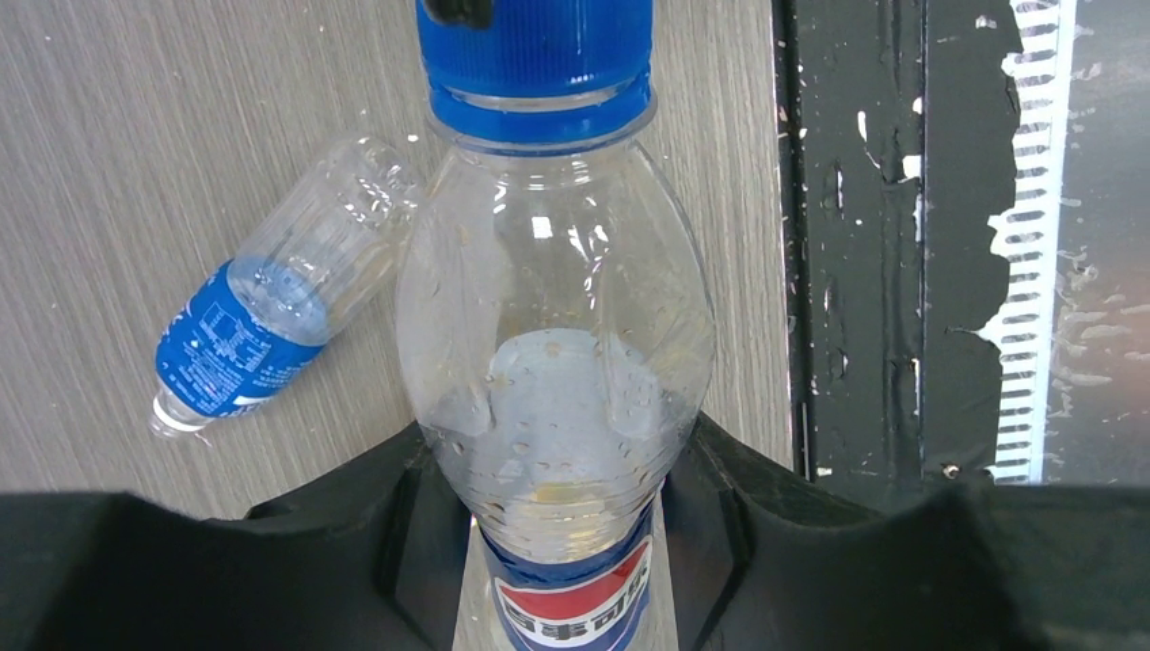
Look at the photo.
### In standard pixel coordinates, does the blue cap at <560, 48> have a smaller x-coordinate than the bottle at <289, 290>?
no

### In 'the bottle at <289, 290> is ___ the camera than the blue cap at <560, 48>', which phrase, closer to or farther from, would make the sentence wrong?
closer to

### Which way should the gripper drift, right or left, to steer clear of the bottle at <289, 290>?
right

